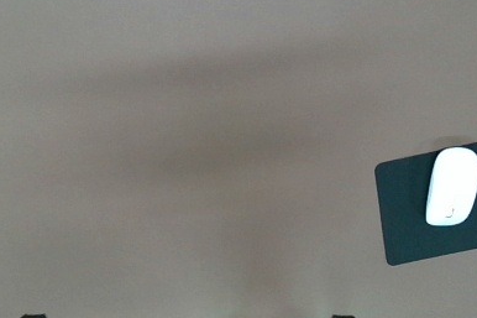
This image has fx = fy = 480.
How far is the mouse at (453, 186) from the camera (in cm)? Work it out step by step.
Actual span ≈ 5.9 cm
Edges: (431, 183), (476, 191)
Span in the image = √((476 - 431)² + (191 - 183)²) = 46 px
Depth = focal length · actual span / span in the image = 480 · 5.9 / 46 = 61.6 cm
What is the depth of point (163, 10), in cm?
53.1
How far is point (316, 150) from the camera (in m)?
0.597
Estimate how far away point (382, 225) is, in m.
0.639
